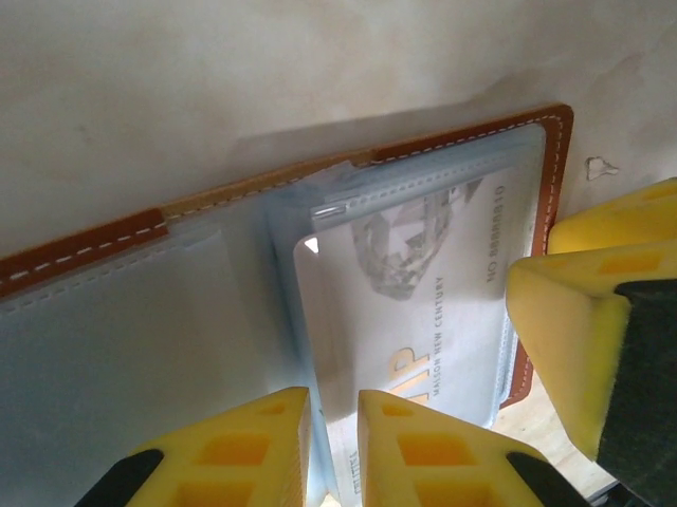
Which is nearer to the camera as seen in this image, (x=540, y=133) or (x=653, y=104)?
(x=540, y=133)

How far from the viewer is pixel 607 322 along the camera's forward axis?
0.068m

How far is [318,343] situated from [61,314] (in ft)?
0.156

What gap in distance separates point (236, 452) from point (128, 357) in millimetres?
29

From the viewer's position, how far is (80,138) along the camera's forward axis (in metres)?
0.066

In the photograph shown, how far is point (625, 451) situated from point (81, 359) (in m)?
0.101

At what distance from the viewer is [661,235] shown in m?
0.102

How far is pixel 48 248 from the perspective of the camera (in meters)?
0.070

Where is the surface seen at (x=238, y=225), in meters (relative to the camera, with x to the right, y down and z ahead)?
(-0.018, -0.006, 0.081)

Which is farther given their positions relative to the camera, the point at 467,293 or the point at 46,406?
the point at 467,293

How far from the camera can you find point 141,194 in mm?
73

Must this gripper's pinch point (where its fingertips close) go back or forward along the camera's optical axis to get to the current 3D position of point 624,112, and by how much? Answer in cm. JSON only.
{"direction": "forward", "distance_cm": 2.3}

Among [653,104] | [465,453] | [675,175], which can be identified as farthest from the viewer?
[675,175]

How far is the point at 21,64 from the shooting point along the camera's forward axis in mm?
59

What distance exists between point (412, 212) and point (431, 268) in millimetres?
16

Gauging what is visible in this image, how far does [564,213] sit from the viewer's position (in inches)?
4.92

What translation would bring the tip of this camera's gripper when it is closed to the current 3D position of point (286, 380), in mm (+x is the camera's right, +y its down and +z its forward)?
(-12, -4, 9)

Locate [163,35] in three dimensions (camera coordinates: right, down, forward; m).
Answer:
(-0.026, -0.035, 0.065)

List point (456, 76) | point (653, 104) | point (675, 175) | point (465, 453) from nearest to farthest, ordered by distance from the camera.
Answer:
point (465, 453), point (456, 76), point (653, 104), point (675, 175)

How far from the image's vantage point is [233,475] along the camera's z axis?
0.192ft

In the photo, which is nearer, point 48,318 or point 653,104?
point 48,318

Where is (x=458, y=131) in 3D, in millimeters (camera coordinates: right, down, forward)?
(29, -28, 94)

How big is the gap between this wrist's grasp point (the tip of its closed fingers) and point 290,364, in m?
0.016

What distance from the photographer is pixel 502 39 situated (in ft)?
0.297

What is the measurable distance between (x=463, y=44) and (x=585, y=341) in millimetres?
64

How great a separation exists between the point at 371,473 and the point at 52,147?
73 millimetres

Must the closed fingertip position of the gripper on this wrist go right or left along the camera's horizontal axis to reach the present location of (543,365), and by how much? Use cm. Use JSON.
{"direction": "right", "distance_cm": 4.5}
